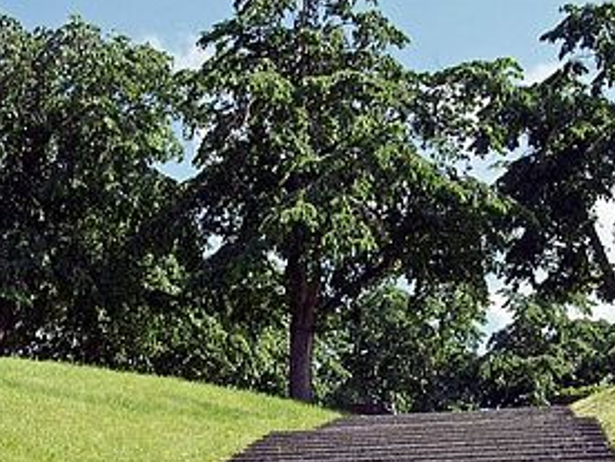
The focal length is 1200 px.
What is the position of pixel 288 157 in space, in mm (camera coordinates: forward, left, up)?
(31531, 491, 1911)

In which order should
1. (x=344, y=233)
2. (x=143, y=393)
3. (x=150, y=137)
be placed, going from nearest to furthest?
1. (x=143, y=393)
2. (x=344, y=233)
3. (x=150, y=137)

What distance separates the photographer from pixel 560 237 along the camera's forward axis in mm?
35329

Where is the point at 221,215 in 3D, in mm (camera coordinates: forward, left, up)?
(33608, 2394, 425)

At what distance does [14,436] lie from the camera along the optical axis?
17.2 m

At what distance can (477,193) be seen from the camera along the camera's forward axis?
1280 inches

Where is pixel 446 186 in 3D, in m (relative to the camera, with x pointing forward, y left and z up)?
(31.56, -3.67, 1.16)

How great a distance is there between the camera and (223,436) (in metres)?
20.7

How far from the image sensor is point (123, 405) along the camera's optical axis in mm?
22466

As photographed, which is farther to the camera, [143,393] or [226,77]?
[226,77]

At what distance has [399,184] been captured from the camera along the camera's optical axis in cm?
3089

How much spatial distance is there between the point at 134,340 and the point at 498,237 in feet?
39.2

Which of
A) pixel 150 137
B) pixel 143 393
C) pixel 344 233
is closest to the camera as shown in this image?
pixel 143 393

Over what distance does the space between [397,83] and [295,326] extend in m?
7.37

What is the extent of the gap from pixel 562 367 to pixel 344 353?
1073 centimetres

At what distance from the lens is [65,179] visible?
113 ft

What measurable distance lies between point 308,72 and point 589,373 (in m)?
32.0

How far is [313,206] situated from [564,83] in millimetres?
10985

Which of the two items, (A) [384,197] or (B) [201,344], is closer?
(A) [384,197]

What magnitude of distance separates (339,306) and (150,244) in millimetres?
5767

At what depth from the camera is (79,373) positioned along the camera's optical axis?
25182 mm

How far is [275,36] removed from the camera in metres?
33.7

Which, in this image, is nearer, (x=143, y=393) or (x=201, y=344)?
(x=143, y=393)
